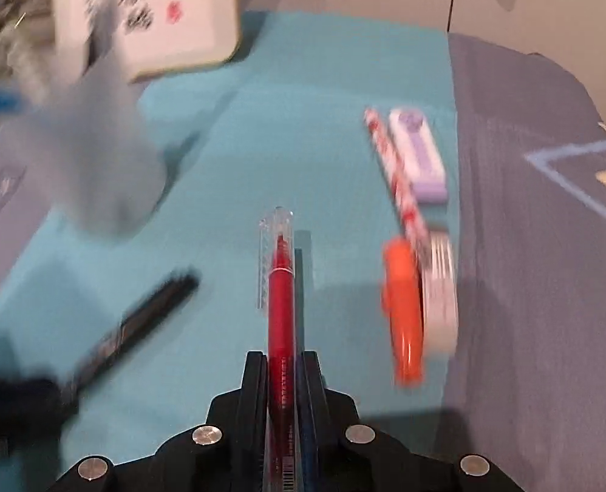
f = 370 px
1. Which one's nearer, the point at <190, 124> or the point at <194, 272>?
The point at <194, 272>.
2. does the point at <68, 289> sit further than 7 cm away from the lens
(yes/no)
Yes.
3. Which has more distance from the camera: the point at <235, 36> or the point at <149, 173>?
The point at <235, 36>.
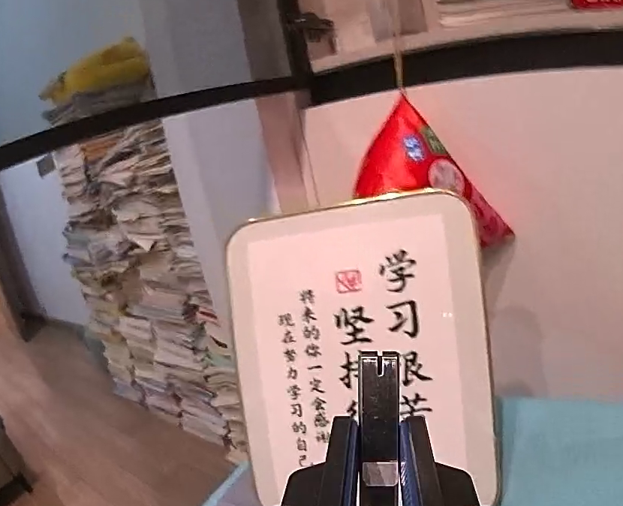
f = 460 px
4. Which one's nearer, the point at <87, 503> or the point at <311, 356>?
The point at <311, 356>.
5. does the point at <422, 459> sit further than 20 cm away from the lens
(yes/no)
No.
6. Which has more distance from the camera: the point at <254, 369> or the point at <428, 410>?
The point at <254, 369>.
